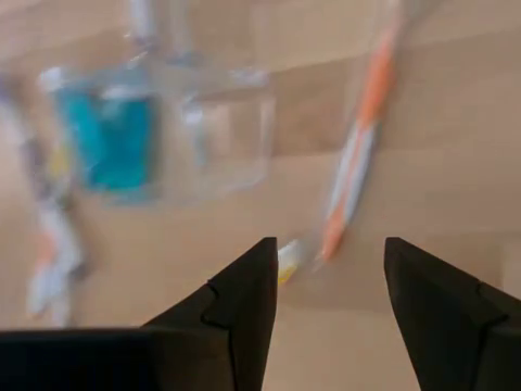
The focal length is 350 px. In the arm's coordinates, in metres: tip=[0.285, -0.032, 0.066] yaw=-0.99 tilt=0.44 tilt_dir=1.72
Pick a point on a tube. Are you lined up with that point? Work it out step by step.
Tube: pixel (360, 137)
Going straight down, the gripper lands at: (384, 202)
Offset right in the image ≈ -0.014 m
Offset up in the image ≈ 0.033 m
Image right, in the arm's axes = (cos(yaw), sin(yaw)) = (cos(-0.99), sin(-0.99)) = (0.549, -0.836)
Image up, in the arm's axes = (-sin(yaw), cos(yaw)) = (0.836, 0.549)
Move = offset right * image right + offset up * image up = -0.014 * (0.549, -0.836) + 0.033 * (0.836, 0.549) = (0.020, 0.030) m
Target = tip + move = (0.285, -0.032) + (0.020, 0.030) = (0.305, -0.002) m
Length of the move = sqrt(0.020^2 + 0.030^2) = 0.036 m
Lined up (within 0.02 m)? 0.036 >= 0.02, so no
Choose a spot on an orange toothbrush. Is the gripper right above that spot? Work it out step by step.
Orange toothbrush: pixel (353, 163)
Going straight down, the gripper lands at: (384, 202)
Offset right in the image ≈ -0.017 m
Offset up in the image ≈ 0.020 m
Image right, in the arm's axes = (cos(yaw), sin(yaw)) = (cos(-0.99), sin(-0.99)) = (0.549, -0.836)
Image up, in the arm's axes = (-sin(yaw), cos(yaw)) = (0.836, 0.549)
Move = offset right * image right + offset up * image up = -0.017 * (0.549, -0.836) + 0.020 * (0.836, 0.549) = (0.007, 0.025) m
Target = tip + move = (0.285, -0.032) + (0.007, 0.025) = (0.292, -0.007) m
Length of the move = sqrt(0.007^2 + 0.025^2) = 0.026 m
Lined up (within 0.02 m)? 0.026 >= 0.02, so no
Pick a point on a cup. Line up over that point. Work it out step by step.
Cup: pixel (212, 129)
Going straight down, the gripper lands at: (384, 202)
Offset right in the image ≈ -0.104 m
Offset up in the image ≈ 0.037 m
Image right, in the arm's axes = (cos(yaw), sin(yaw)) = (cos(-0.99), sin(-0.99)) = (0.549, -0.836)
Image up, in the arm's axes = (-sin(yaw), cos(yaw)) = (0.836, 0.549)
Move = offset right * image right + offset up * image up = -0.104 * (0.549, -0.836) + 0.037 * (0.836, 0.549) = (-0.026, 0.107) m
Target = tip + move = (0.285, -0.032) + (-0.026, 0.107) = (0.259, 0.075) m
Length of the move = sqrt((-0.026)^2 + 0.107^2) = 0.110 m
Lined up already (within 0.02 m)? 0.110 >= 0.02, so no
